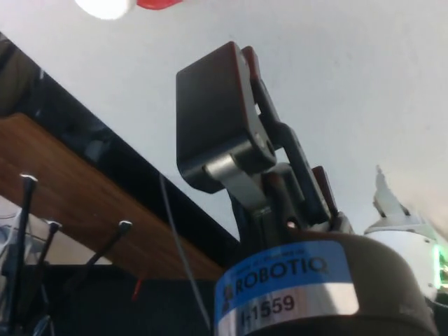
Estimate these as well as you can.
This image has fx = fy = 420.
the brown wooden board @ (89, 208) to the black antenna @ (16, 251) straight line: 18.9cm
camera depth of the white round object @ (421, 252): 73.0cm
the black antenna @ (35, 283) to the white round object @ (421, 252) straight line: 89.9cm
